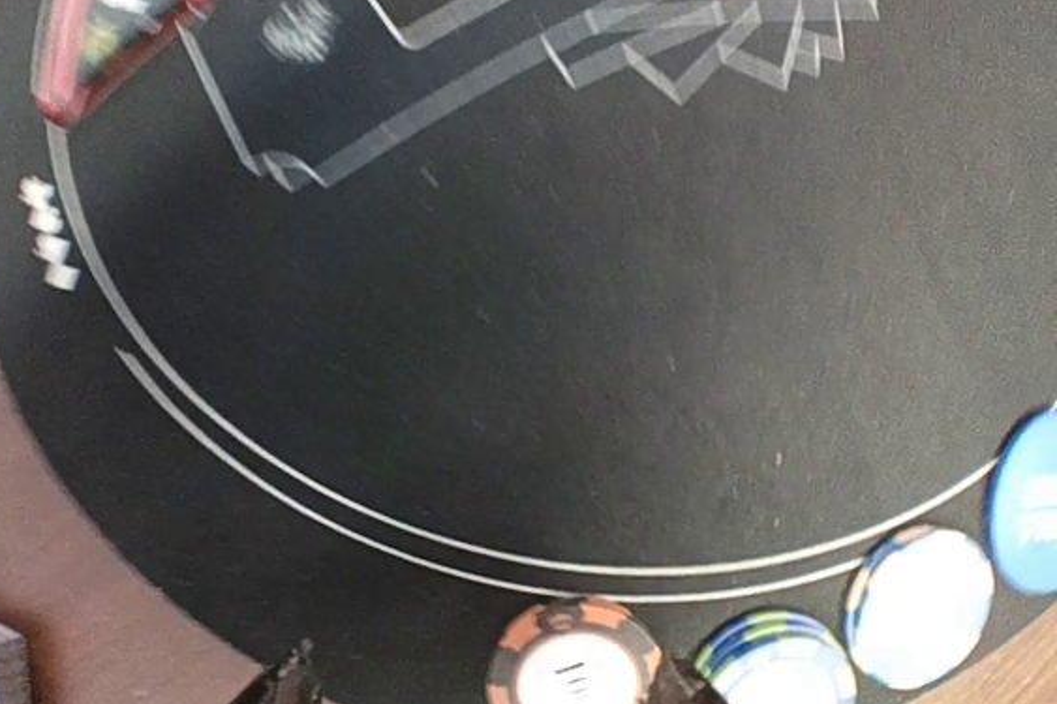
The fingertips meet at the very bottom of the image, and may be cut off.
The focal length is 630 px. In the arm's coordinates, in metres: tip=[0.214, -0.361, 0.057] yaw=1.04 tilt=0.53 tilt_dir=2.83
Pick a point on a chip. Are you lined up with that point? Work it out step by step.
Chip: pixel (575, 663)
Spot straight below the gripper: (504, 610)
Offset right in the image ≈ 0.017 m
Offset up in the image ≈ -0.011 m
Image right, in the arm's axes = (cos(yaw), sin(yaw)) = (cos(1.04), sin(1.04)) = (0.506, 0.862)
Image up, in the arm's axes = (-sin(yaw), cos(yaw)) = (-0.862, 0.506)
Move = offset right × image right + offset up × image up = 0.017 × (0.506, 0.862) + (-0.011) × (-0.862, 0.506) = (0.018, 0.009) m
New position = tip + move = (0.214, -0.361) + (0.018, 0.009) = (0.232, -0.352) m
Length of the move = √(0.018² + 0.009²) = 0.02012 m
Lined up (within 0.02 m)? 0.02012 ≥ 0.02, so no
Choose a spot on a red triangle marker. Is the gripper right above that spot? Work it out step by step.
Red triangle marker: pixel (124, 0)
Spot straight below the gripper: (504, 610)
Offset right in the image ≈ -0.117 m
Offset up in the image ≈ 0.171 m
Image right, in the arm's axes = (cos(yaw), sin(yaw)) = (cos(1.04), sin(1.04)) = (0.506, 0.862)
Image up, in the arm's axes = (-sin(yaw), cos(yaw)) = (-0.862, 0.506)
Move = offset right × image right + offset up × image up = -0.117 × (0.506, 0.862) + 0.171 × (-0.862, 0.506) = (-0.207, -0.014) m
New position = tip + move = (0.214, -0.361) + (-0.207, -0.014) = (0.007, -0.375) m
Length of the move = √((-0.207)² + (-0.014)²) = 0.207 m
Lined up (within 0.02 m)? 0.207 ≥ 0.02, so no
